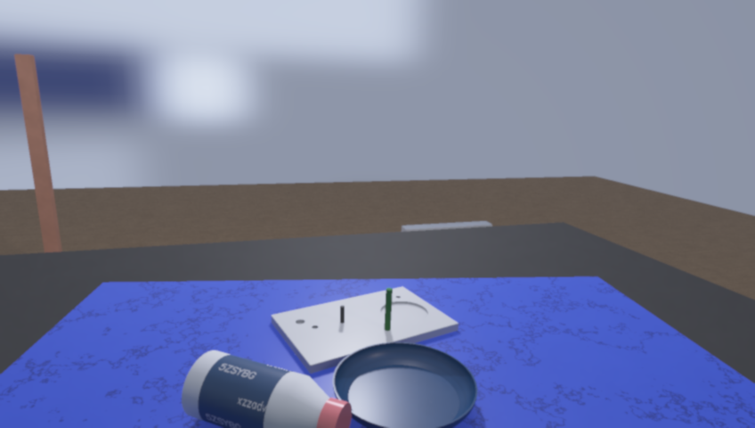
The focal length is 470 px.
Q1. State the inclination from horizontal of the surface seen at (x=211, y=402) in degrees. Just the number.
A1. 74

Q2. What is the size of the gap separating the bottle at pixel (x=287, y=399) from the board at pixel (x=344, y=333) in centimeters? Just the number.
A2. 5

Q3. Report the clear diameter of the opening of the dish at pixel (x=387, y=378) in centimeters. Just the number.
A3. 12

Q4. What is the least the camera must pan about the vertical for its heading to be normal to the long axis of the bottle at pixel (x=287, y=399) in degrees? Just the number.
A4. 21

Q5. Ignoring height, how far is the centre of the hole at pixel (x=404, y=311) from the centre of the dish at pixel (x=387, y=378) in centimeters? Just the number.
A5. 14

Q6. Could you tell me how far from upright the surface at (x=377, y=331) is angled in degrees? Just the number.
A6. 90

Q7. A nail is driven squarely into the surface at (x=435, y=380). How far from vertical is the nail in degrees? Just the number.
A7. 0

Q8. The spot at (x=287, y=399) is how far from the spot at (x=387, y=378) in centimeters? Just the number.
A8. 12

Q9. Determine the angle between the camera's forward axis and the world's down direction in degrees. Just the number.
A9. 75

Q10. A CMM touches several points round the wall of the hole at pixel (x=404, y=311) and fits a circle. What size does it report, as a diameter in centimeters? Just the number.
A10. 5

